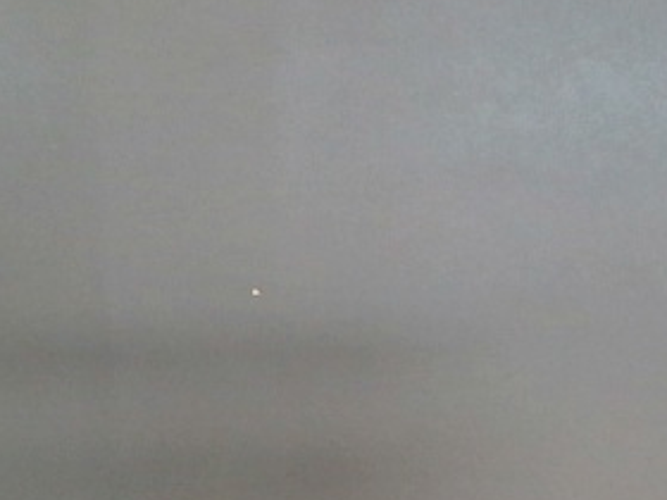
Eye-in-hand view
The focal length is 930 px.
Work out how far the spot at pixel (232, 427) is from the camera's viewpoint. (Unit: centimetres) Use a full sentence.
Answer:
The distance from the camera to the spot at pixel (232, 427) comes out to 67.8 centimeters.
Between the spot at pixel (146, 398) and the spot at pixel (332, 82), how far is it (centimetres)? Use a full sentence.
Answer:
As the crow flies, the spot at pixel (332, 82) to the spot at pixel (146, 398) is 26.4 centimeters.
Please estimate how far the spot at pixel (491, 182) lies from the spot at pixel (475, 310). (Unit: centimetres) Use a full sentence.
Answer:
The Euclidean distance from the spot at pixel (491, 182) to the spot at pixel (475, 310) measures 9.1 centimeters.
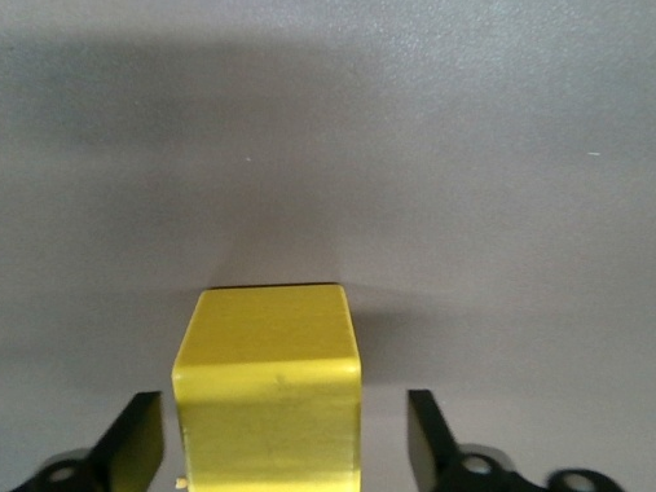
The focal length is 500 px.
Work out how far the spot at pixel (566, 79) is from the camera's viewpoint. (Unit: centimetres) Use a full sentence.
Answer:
The distance from the camera to the spot at pixel (566, 79) comes out to 15.5 centimeters.
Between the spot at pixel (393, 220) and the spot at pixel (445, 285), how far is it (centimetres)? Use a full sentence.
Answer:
As the crow flies, the spot at pixel (445, 285) to the spot at pixel (393, 220) is 3.1 centimeters.
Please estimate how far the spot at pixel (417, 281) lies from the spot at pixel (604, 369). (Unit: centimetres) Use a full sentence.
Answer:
The Euclidean distance from the spot at pixel (417, 281) to the spot at pixel (604, 369) measures 8.3 centimeters.
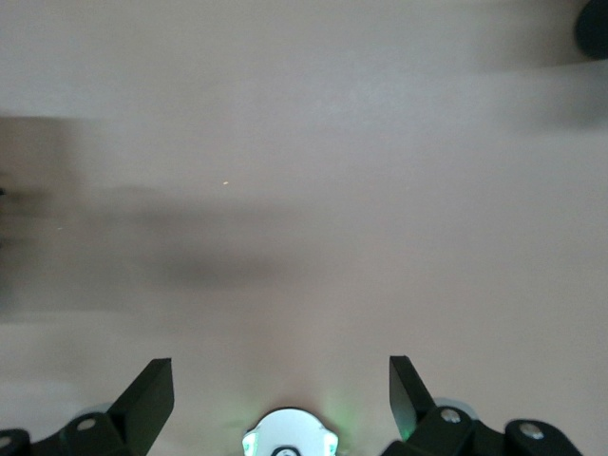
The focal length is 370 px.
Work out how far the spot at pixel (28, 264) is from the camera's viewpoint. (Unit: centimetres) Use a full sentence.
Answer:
The distance from the camera to the spot at pixel (28, 264) comes out to 67.6 centimeters.
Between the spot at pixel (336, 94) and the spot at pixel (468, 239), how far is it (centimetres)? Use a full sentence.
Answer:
As the crow flies, the spot at pixel (468, 239) to the spot at pixel (336, 94) is 34.1 centimeters.
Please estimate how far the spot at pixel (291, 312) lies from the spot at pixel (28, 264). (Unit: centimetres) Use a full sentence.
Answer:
The Euclidean distance from the spot at pixel (291, 312) to the spot at pixel (28, 264) measures 49.5 centimeters.
